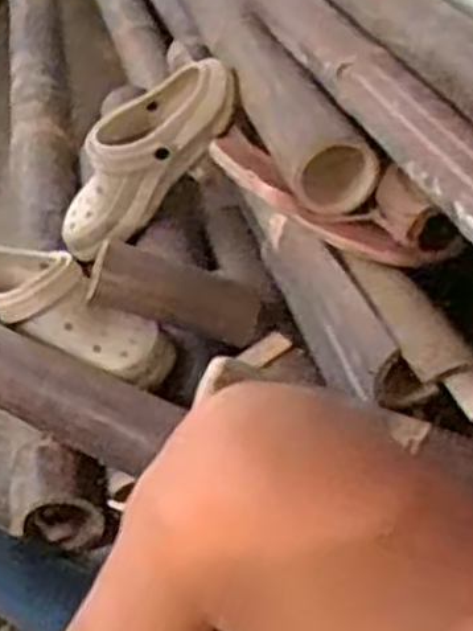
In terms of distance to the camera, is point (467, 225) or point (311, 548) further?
point (467, 225)

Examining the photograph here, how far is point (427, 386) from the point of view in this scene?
73.7 centimetres

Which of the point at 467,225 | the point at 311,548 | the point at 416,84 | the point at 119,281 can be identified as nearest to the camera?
the point at 311,548

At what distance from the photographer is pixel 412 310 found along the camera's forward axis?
29.21 inches

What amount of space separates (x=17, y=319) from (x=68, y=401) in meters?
0.115

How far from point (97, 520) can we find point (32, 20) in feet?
2.786

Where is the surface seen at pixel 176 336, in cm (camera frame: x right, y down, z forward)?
(-5.4, 1.8, 89.1)

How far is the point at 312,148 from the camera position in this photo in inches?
32.11

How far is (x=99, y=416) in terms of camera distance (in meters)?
0.807

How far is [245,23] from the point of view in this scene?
38.67 inches

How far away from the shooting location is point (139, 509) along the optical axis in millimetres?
501

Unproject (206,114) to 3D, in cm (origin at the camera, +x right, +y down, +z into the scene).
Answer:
(-2.8, -18.7, 92.7)

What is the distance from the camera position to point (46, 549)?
2.797 ft

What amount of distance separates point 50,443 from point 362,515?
0.460 meters

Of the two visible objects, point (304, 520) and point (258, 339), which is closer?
point (304, 520)

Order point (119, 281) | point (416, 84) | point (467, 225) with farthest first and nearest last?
1. point (119, 281)
2. point (416, 84)
3. point (467, 225)

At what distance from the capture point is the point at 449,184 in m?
0.711

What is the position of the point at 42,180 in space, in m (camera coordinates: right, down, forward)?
(-0.229, -0.159, 1.163)

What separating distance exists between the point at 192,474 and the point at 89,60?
3.748 ft

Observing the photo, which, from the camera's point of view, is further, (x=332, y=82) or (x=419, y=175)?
(x=332, y=82)

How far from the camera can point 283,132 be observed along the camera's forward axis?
851mm

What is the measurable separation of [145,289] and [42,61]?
60.2cm

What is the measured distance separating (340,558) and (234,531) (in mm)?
47
